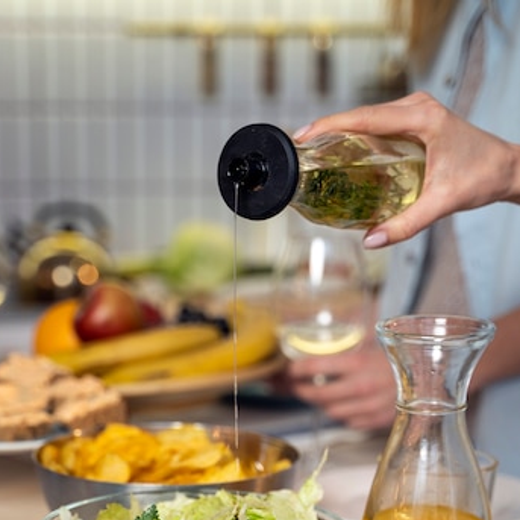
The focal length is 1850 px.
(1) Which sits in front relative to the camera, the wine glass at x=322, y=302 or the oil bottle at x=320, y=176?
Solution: oil bottle
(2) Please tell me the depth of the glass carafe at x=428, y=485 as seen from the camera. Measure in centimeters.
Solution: 125
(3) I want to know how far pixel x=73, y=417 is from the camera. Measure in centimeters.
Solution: 173
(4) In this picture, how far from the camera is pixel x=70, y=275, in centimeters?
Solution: 283
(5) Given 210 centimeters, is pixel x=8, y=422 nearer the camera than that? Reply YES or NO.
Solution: YES
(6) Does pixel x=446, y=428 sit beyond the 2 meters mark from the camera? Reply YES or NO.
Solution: NO
